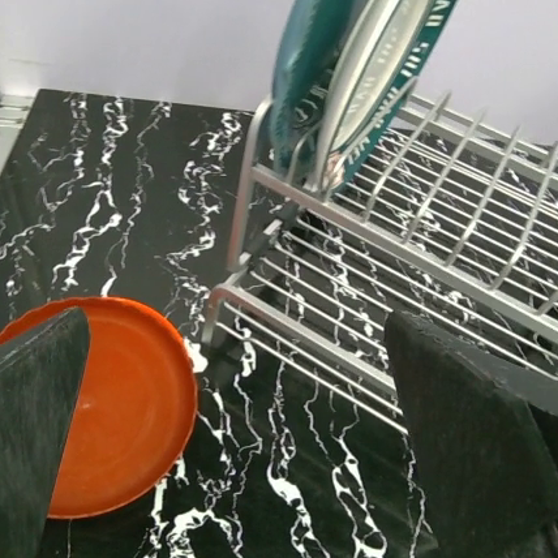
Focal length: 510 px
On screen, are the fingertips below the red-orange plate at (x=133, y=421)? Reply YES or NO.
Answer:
NO
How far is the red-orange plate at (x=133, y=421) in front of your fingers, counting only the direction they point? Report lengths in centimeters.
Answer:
8.6 cm
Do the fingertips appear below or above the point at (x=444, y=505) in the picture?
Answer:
above
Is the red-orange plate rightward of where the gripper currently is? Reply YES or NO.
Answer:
NO
